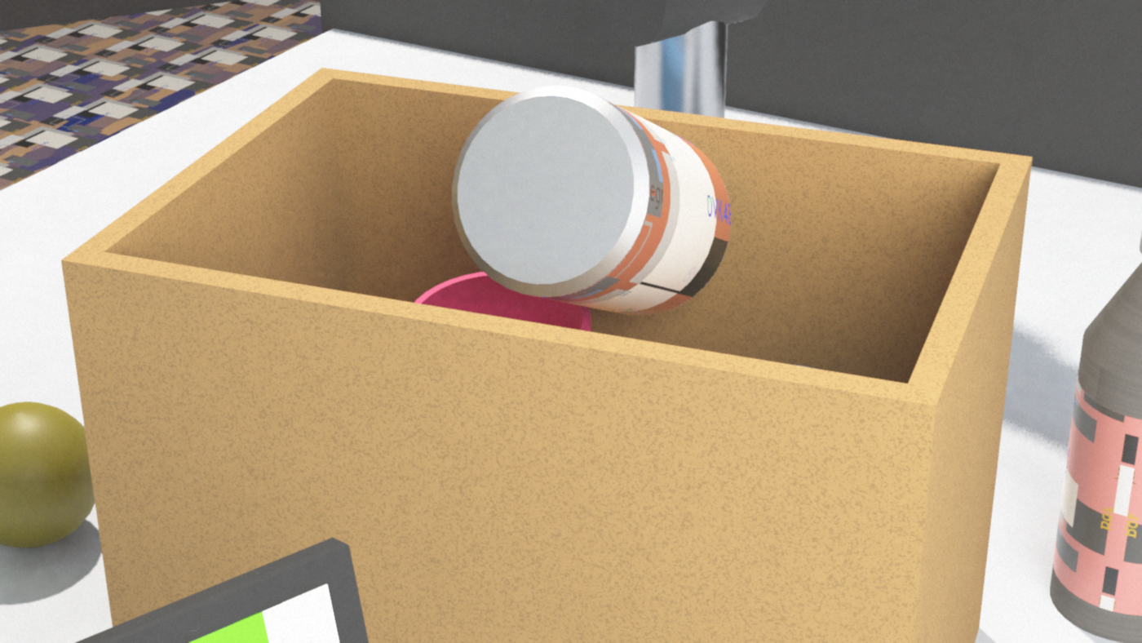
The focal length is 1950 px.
depth of the can seen at [589, 204]
Options: 9.5 inches | 13.3 inches | 18.8 inches | 26.4 inches
26.4 inches
depth of point [1095, 372]
Options: 15.9 inches | 31.3 inches
31.3 inches
depth of point [768, 607]
Options: 24.8 inches | 11.7 inches
24.8 inches
depth of point [626, 348]
Options: 14.9 inches | 23.9 inches
23.9 inches
depth of the ball seen at [42, 475]
Options: 11.5 inches | 19.8 inches | 58.7 inches | 34.0 inches
34.0 inches
depth of point [469, 418]
Options: 7.6 inches | 13.8 inches | 25.1 inches | 45.5 inches
25.1 inches
How far back from the lens is point [1099, 241]?
Options: 46.8 inches | 83.8 inches | 150.0 inches | 26.1 inches
46.8 inches
